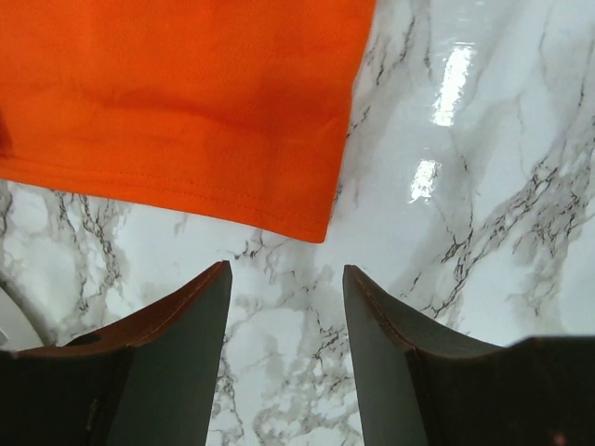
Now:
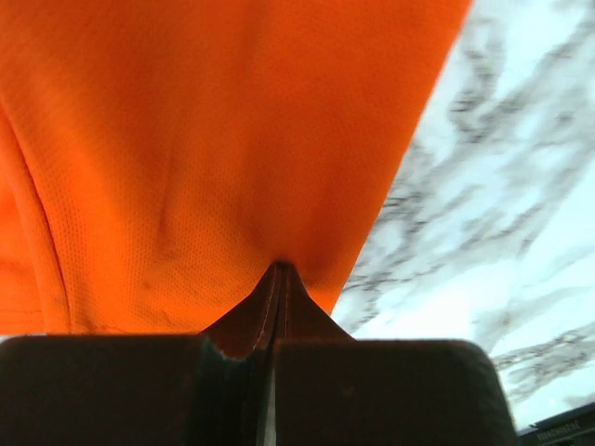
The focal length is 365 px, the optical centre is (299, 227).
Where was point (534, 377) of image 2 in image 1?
[544, 248]
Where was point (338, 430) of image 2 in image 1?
on the gripper
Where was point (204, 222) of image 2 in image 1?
[177, 116]
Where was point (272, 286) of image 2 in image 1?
on the gripper
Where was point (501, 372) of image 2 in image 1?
[504, 246]
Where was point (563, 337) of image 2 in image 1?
[537, 175]
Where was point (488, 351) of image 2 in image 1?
[471, 215]
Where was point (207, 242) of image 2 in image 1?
[184, 134]
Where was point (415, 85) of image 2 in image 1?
out of view
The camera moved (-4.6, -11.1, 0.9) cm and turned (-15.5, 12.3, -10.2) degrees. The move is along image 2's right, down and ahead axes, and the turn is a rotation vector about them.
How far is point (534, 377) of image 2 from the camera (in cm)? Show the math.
In image 1: (544, 248)
Lens distortion: small
Without the rotation = (544, 248) rotated by (15.5, -12.3, 10.2) degrees = (446, 184)
Disparity in y = 184 - 377 = -193 px
Pixels from centre = 184 - 227 = -43 px
Depth = (focal length * move down - pixels from centre * move ahead) / disparity = (365 * (-11.1) - (-43) * 0.9) / (-193) = (-4051.5 - (-38.7)) / (-193) = -4012.8 / (-193) = 20.8 cm
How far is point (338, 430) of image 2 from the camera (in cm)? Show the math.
In image 1: it moves with the camera, so can't triangulate
Depth ~ 2.9 cm
